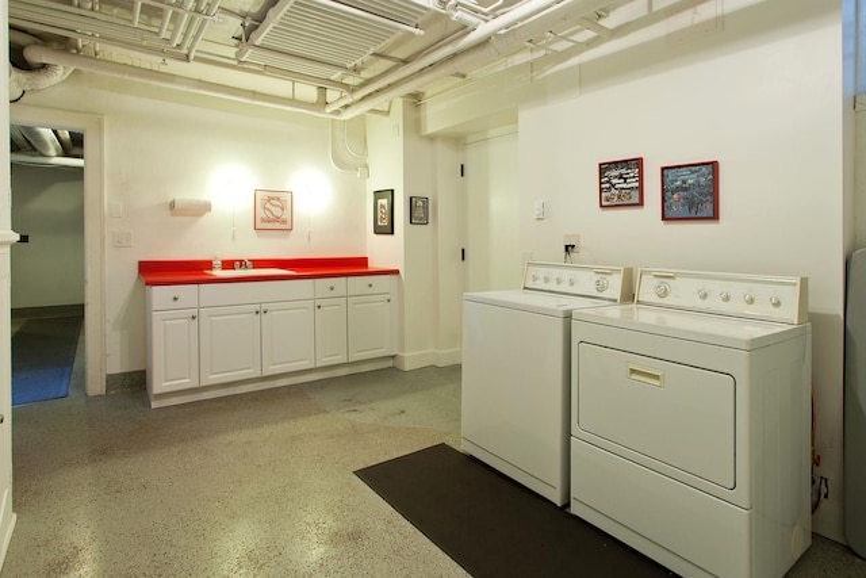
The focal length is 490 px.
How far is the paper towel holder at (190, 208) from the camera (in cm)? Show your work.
Edges: (169, 207), (212, 207)
Physical size ≈ 35.4 cm
Apparent size = 212 − 169 = 43 px
Distance = focal length × physical size ÷ apparent size = 490 × 35.4 ÷ 43 = 403.4 cm
